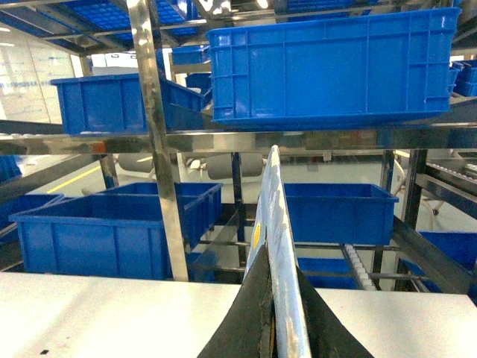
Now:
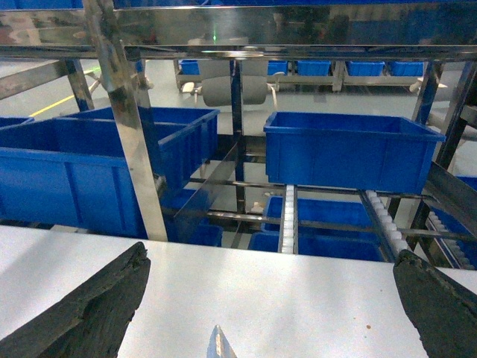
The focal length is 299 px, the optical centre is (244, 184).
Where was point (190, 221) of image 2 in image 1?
[202, 271]
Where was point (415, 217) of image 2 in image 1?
[398, 266]
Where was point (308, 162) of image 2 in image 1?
[296, 223]
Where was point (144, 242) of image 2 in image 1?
[172, 282]
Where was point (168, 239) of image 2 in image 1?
[189, 280]
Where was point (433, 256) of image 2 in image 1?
hidden
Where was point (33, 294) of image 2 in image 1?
[93, 321]
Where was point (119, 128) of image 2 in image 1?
[161, 199]
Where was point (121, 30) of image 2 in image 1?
[169, 145]
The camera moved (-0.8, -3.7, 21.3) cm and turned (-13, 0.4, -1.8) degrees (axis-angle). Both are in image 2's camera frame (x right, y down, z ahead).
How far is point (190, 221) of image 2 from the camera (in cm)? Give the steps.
Match in image 1: (202, 271)
Lens distortion: small
With the camera's turn undone = (202, 271) rotated by (13, -0.4, 1.8) degrees = (200, 200)
Disparity in y = 200 - 221 = -21 px
Pixels from centre = 200 - 184 = 16 px
Depth = (focal length * move down - pixels from centre * move ahead) / disparity = (299 * (-3.7) - 16 * 21.3) / (-21) = (-1106.3 - 340.8) / (-21) = -1447.1 / (-21) = 68.9 cm
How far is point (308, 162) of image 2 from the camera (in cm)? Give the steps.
Match in image 1: (296, 223)
Lens distortion: small
With the camera's turn undone = (296, 223) rotated by (13, -0.4, 1.8) degrees = (293, 156)
Disparity in x = 293 - 308 = -15 px
Pixels from centre = 293 - 244 = 49 px
Depth = (focal length * move right - pixels from centre * move ahead) / disparity = (299 * (-0.8) - 49 * 21.3) / (-15) = (-239.2 - 1043.7) / (-15) = -1282.9 / (-15) = 85.5 cm
